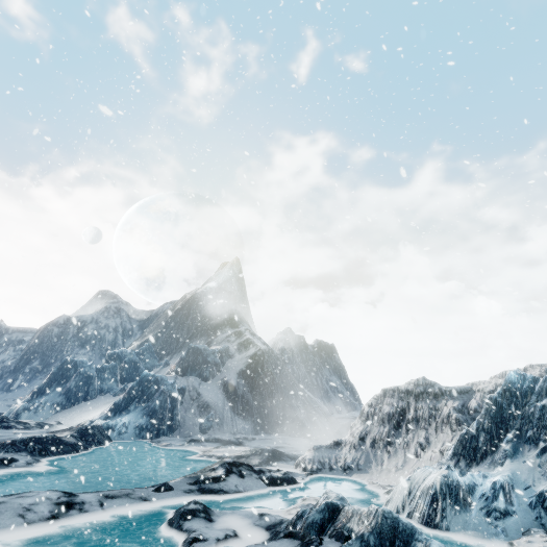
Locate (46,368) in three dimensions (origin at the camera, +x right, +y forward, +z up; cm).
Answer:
(-5101, 7644, -2155)

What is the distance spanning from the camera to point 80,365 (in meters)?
44.2

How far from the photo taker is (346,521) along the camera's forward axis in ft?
25.3

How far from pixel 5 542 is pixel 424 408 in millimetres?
19211

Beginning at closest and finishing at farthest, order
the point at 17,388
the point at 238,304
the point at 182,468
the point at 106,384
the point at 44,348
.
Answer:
the point at 182,468, the point at 106,384, the point at 238,304, the point at 17,388, the point at 44,348

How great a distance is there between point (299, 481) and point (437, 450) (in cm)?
724

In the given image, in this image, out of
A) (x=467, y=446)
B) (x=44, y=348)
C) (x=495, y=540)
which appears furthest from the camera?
(x=44, y=348)

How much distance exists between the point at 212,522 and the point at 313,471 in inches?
394

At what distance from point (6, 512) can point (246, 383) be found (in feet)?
112

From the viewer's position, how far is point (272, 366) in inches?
1773

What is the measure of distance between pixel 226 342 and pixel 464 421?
1521 inches

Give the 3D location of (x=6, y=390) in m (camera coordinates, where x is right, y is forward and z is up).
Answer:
(-56.29, 72.15, -24.86)

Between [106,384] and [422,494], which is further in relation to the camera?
[106,384]

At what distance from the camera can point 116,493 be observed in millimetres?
11558

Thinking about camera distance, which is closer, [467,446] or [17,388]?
[467,446]

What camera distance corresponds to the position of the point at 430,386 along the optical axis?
21044 mm

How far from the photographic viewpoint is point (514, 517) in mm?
10452

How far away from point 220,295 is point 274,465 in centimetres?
4926

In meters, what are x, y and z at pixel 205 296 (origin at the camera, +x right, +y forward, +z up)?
(-13.61, 67.28, -4.87)

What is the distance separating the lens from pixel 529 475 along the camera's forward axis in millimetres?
12098

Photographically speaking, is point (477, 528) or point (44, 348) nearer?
point (477, 528)

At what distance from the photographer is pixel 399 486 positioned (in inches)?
495

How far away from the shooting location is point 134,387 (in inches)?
1399
